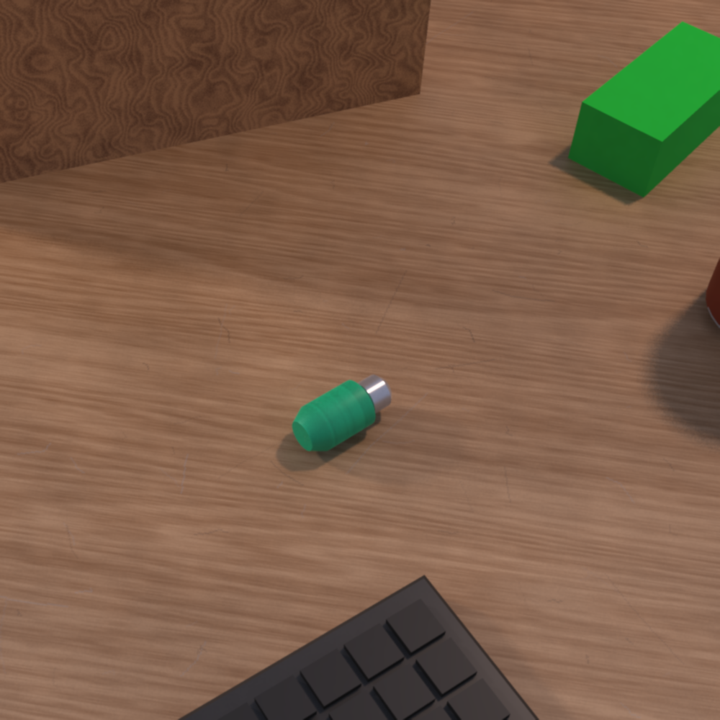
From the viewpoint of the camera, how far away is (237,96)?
0.61 m

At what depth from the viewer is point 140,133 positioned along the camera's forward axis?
1.963 feet

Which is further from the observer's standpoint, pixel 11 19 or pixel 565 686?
pixel 11 19

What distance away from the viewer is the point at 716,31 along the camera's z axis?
0.72 metres

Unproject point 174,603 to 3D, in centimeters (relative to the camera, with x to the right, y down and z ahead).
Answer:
(-7.2, 9.5, 42.8)

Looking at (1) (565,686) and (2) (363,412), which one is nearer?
(1) (565,686)

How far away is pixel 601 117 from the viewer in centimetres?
59.6

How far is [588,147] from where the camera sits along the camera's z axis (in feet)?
2.01

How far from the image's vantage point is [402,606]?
1.370 ft

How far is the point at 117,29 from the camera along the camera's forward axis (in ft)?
1.80

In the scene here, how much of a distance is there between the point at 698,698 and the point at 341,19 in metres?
0.39

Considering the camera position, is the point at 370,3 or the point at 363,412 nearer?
the point at 363,412

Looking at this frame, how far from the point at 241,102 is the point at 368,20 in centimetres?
8.3

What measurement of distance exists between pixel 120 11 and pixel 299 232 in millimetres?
140

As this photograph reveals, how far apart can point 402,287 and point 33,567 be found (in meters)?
0.22

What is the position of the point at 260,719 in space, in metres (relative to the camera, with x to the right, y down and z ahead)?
(-0.035, 0.126, 0.385)

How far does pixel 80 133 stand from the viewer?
58.3 cm

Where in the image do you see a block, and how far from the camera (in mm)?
(651,111), 596 mm
